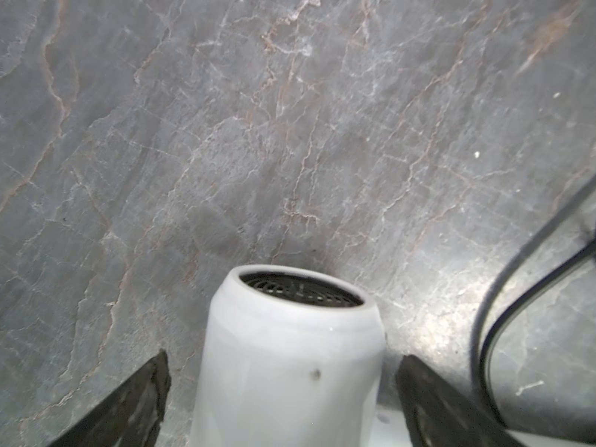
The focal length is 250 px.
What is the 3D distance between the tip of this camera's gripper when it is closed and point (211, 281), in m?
0.073

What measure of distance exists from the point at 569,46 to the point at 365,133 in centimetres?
10.8

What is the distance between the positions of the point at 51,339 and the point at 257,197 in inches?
6.34

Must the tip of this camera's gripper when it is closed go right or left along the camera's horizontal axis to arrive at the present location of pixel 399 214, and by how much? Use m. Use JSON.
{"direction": "right", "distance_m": 0.062}

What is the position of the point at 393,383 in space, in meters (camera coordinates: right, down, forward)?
(0.054, 0.087, 0.147)

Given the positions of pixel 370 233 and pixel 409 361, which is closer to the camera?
pixel 409 361

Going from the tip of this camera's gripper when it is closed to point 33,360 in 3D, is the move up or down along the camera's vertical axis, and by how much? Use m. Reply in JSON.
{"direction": "down", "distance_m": 0.033}

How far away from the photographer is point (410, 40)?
14.0 centimetres

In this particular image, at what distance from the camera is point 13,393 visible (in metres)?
0.153

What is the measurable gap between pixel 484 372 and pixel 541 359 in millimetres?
31

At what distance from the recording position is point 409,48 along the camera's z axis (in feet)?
0.458

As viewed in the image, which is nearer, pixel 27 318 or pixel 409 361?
pixel 409 361

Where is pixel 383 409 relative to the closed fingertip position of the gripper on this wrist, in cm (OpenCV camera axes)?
(5.6, 5.0, 5.4)

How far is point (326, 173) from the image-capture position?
0.470ft

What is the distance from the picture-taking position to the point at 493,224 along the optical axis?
0.468 ft

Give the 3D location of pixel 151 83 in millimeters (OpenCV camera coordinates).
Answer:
(-87, -77, 143)

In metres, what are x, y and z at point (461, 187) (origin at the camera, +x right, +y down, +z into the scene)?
(0.088, -0.018, 0.142)

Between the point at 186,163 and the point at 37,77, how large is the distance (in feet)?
0.351

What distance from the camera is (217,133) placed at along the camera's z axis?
0.471ft

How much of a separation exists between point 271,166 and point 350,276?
2.93 inches

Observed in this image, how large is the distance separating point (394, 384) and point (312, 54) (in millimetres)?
182

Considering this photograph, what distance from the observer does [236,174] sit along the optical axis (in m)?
0.144

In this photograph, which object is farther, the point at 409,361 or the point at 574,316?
the point at 574,316

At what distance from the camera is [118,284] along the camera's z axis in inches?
5.85

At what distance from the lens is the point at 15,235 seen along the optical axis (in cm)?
14.9
